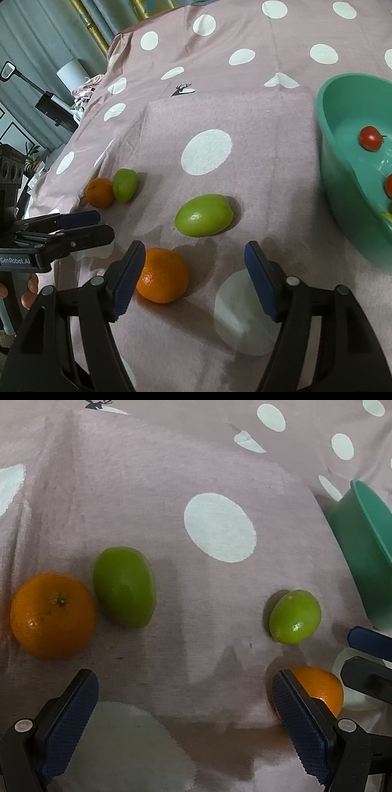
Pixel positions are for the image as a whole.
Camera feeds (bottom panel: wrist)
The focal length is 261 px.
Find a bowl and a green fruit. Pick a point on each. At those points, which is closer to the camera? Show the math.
Bowl: at (379, 549), depth ≈ 19.6 cm
Green fruit: at (124, 585), depth ≈ 13.0 cm
Compare the depths: 13.0 < 19.6
Closer: green fruit
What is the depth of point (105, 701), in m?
0.127
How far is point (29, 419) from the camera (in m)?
0.166
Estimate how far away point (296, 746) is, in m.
0.083
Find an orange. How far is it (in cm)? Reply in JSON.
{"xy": [53, 614], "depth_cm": 10.1}
